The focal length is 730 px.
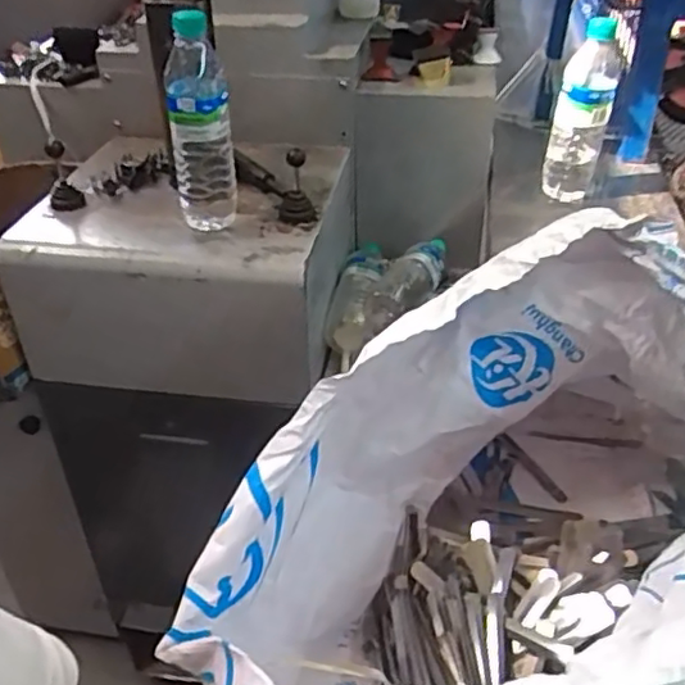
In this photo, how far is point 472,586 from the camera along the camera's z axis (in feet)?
1.55

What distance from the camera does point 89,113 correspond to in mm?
1053

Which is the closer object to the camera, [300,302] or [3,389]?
[300,302]

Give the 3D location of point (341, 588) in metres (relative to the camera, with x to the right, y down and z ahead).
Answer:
(0.000, 0.164, 0.494)

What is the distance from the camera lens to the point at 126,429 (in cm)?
93.5

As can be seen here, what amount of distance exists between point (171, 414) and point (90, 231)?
0.24m

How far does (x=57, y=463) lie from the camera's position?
1.02 m

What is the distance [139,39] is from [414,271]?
1.680ft

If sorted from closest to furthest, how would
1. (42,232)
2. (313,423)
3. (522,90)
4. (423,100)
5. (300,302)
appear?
(313,423)
(300,302)
(42,232)
(423,100)
(522,90)

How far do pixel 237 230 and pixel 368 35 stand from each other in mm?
389

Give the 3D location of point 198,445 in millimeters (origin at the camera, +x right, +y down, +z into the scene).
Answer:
(-183, 131, 934)

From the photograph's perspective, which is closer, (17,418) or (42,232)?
(42,232)

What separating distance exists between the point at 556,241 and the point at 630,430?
24.7 cm

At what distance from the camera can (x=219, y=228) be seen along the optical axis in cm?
82.5

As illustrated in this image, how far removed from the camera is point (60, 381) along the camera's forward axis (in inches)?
35.75

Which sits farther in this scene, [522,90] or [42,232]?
[522,90]

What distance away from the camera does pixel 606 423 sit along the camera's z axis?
24.23 inches

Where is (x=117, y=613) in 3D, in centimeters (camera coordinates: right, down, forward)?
(-35.5, 42.8, 116.3)

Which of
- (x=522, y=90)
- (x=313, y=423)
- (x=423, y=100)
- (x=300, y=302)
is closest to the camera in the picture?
(x=313, y=423)

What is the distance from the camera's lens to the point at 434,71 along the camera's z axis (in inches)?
38.51

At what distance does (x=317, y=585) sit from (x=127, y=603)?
77.5 centimetres

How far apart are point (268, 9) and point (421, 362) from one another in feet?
2.31

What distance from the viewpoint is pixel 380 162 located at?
3.472 ft
